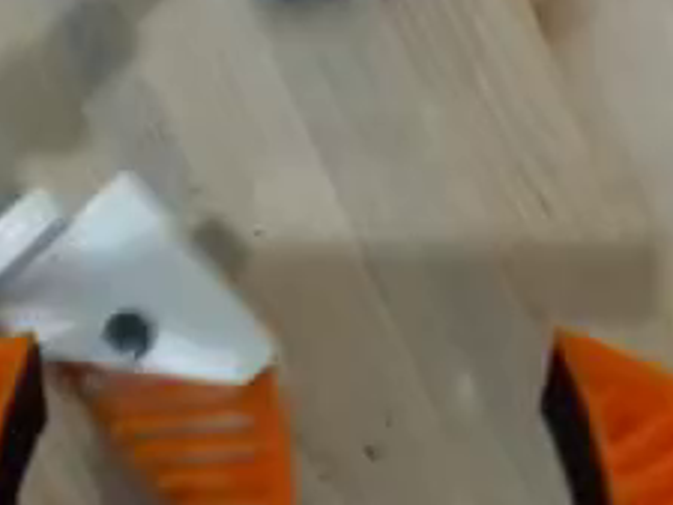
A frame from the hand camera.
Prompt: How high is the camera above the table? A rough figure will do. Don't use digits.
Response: Four hundred eight millimetres.

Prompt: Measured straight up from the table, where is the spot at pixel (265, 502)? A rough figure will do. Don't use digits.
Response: One hundred fifty-nine millimetres.

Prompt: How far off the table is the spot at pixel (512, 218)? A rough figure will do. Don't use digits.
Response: Zero millimetres.

